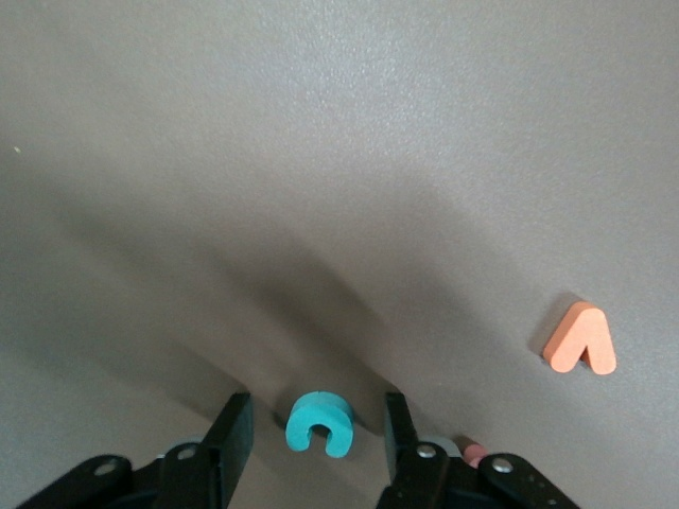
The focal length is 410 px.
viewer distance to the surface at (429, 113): 13.1 centimetres
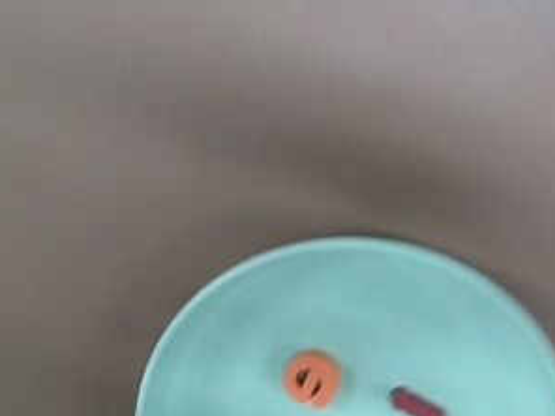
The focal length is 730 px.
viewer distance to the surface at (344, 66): 31.4 centimetres
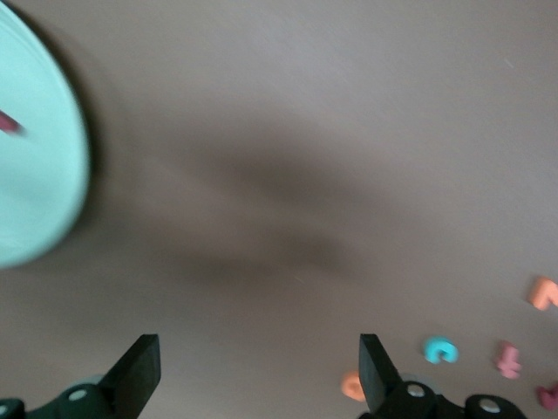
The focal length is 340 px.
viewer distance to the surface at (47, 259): 27.8 centimetres
